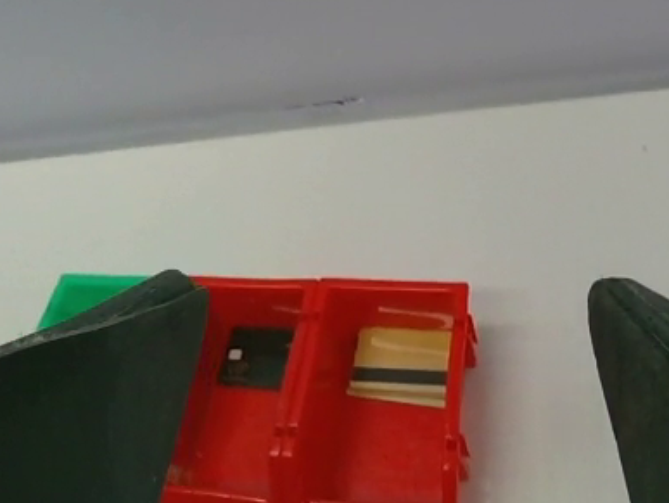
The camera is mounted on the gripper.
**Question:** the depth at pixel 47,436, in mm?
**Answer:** 90

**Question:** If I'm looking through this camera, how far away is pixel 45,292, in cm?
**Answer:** 71.3

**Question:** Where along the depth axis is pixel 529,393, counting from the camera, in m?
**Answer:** 0.526

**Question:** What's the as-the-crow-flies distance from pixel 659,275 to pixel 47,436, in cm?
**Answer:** 55.0

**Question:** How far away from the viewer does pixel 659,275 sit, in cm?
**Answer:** 54.7

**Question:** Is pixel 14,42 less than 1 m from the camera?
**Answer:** Yes

